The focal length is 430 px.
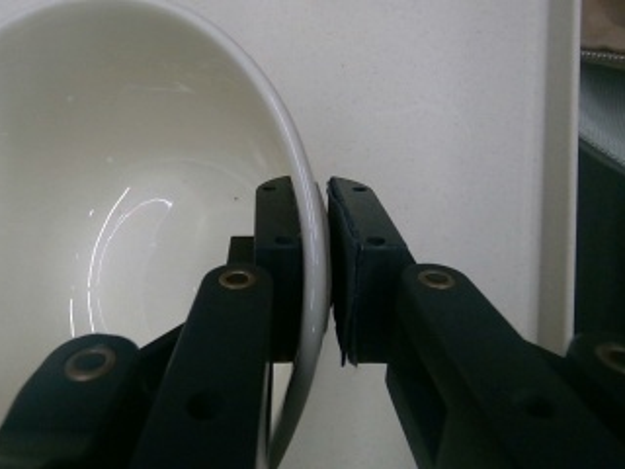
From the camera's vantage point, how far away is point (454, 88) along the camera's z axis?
7.05 inches

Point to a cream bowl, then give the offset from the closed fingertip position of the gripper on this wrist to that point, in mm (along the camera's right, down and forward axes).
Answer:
(92, 225), offset (-73, 2, 35)

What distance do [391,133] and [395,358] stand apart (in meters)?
0.116

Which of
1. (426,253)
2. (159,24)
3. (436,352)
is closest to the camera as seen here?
(436,352)

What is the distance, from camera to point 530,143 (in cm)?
17.8

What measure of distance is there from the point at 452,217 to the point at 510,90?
0.059m

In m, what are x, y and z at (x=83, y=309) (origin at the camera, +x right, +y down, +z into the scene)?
(-0.081, 0.027, 0.144)

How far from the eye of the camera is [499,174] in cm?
17.6

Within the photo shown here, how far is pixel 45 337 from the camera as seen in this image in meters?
0.139

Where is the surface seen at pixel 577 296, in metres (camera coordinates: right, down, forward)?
(0.106, 0.025, 0.177)

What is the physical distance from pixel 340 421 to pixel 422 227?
0.268 feet

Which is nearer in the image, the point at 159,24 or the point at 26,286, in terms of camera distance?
the point at 159,24

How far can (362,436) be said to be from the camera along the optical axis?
164 mm

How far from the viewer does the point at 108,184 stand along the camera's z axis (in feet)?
0.457

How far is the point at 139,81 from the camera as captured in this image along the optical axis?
0.117 metres

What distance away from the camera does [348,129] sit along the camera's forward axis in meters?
0.175

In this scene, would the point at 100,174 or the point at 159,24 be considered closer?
the point at 159,24

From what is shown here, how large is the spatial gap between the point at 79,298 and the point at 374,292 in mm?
114
